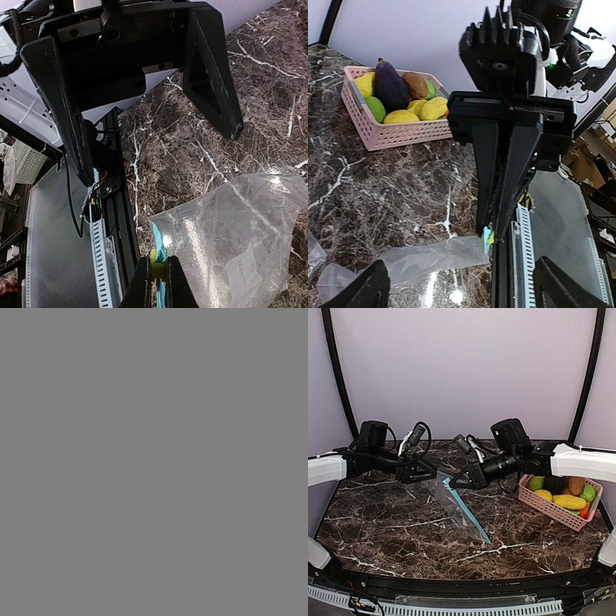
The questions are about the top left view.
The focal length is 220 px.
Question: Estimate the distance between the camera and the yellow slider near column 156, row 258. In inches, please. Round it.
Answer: Approx. 3 in

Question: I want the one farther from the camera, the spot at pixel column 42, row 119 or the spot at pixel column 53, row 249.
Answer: The spot at pixel column 53, row 249

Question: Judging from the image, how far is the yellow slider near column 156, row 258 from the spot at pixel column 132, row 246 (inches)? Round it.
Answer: Approx. 13 in

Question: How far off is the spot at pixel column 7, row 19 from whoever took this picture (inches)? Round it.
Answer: Approx. 7 in

